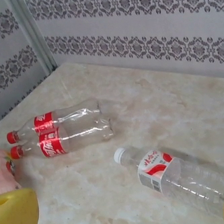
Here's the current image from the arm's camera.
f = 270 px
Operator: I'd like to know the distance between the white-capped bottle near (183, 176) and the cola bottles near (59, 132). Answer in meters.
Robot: That's roughly 0.290 m.
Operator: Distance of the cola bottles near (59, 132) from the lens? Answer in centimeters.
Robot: Roughly 59.3 cm.
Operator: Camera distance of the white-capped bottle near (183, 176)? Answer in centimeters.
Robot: 43.3 cm or so.
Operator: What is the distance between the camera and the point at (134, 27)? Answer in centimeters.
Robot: Maybe 69.7 cm.
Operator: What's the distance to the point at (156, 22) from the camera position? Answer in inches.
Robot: I'd estimate 25.6 in.
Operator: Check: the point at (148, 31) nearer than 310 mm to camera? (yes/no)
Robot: no
